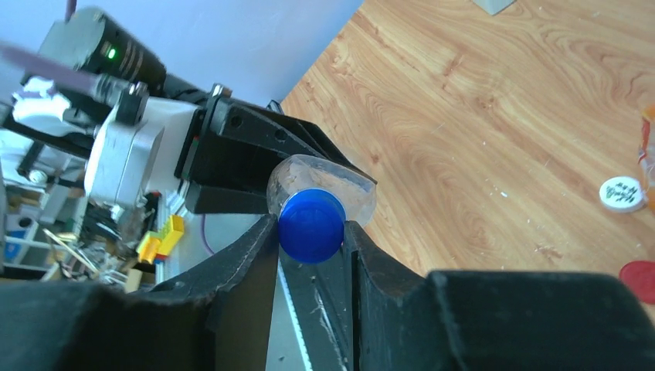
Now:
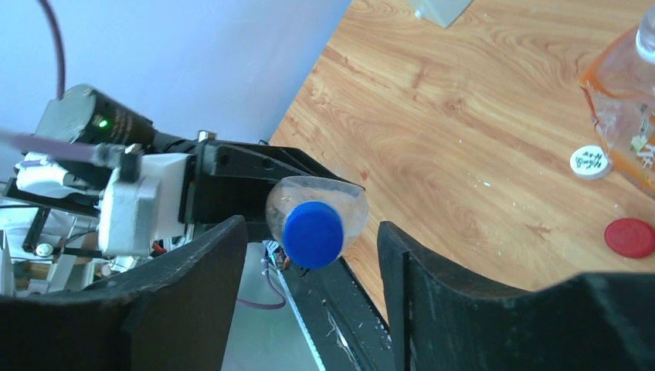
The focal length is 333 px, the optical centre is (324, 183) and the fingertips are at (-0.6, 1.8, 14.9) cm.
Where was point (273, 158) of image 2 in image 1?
[288, 129]
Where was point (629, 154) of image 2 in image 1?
out of view
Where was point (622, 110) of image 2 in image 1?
out of view
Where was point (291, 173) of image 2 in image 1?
[303, 150]
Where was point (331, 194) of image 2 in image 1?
[341, 183]
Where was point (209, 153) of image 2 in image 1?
[220, 111]
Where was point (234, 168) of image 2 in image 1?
[244, 132]
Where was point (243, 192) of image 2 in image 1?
[248, 159]
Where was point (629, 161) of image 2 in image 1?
out of view
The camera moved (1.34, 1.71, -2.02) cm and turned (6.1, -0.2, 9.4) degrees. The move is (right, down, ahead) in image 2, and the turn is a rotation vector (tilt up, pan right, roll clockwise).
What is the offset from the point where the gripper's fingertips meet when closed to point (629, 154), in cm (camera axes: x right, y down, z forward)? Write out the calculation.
Match in image 1: out of view, so can't triangulate
Depth by eye ≈ 25.1 cm
Right of the camera ≈ 23.3 cm
Down from the camera ≈ -2.2 cm
Offset = (right, down, depth) - fingertips = (23.3, -2.2, 25.1) - (-0.6, 1.8, 14.9) = (23.9, -4.0, 10.2) cm
Between the fingers? no
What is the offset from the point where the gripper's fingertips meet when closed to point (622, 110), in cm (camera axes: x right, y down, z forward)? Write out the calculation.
Match in image 1: out of view, so can't triangulate
Depth by eye ≈ 23.0 cm
Right of the camera ≈ 20.9 cm
Down from the camera ≈ -5.1 cm
Offset = (right, down, depth) - fingertips = (20.9, -5.1, 23.0) - (-0.6, 1.8, 14.9) = (21.5, -6.9, 8.1) cm
Between the fingers? no
